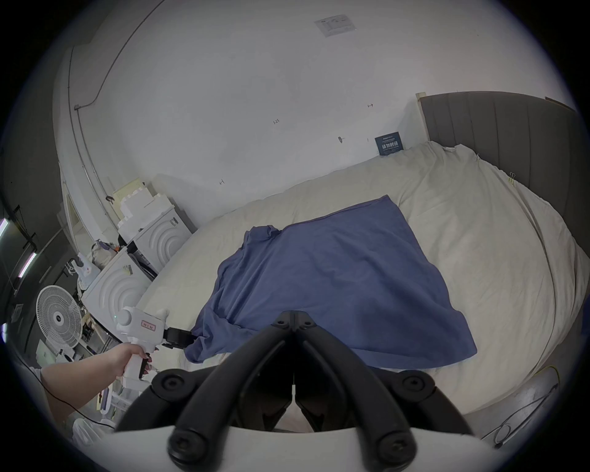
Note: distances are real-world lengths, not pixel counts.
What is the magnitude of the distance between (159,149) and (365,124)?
1767 millimetres

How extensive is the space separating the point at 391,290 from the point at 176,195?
1.893 metres

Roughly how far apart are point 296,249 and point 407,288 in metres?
0.321

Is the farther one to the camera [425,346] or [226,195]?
[226,195]

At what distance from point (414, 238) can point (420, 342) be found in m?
0.234

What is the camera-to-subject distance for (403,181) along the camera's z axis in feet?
1.792

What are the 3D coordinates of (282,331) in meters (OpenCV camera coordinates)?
(-0.006, 0.049, 0.081)

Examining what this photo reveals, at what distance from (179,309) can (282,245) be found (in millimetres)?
477

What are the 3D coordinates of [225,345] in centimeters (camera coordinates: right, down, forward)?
(-15.3, 23.8, 31.2)

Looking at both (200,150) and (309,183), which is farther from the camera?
(200,150)

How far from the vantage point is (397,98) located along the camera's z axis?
0.746 meters

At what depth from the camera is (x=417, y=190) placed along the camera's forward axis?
0.458 m

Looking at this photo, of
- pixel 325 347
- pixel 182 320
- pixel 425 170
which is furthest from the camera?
pixel 425 170

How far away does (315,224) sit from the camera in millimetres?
584

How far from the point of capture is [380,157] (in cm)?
92.7

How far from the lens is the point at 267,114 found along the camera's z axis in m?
0.969

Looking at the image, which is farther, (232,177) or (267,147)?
(232,177)

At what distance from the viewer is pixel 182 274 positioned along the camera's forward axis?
0.787 metres

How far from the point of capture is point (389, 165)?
73.7 centimetres

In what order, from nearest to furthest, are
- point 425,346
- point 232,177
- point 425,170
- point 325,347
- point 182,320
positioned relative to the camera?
point 325,347, point 425,346, point 182,320, point 425,170, point 232,177

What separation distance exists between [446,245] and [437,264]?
6.0cm

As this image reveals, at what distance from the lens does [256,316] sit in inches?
14.74

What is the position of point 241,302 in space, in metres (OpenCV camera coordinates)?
(-0.141, 0.173, 0.422)
